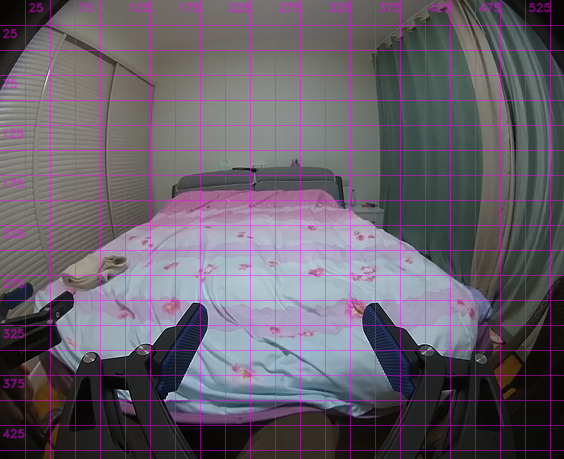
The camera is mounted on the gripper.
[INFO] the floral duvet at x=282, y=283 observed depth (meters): 0.69
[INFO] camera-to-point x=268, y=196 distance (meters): 1.80
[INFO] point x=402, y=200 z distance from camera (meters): 1.95
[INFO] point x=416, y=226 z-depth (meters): 1.79
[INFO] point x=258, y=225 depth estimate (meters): 1.19
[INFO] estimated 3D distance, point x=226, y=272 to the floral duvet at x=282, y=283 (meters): 0.19
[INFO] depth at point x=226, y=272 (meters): 0.72
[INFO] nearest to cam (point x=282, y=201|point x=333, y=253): point x=333, y=253
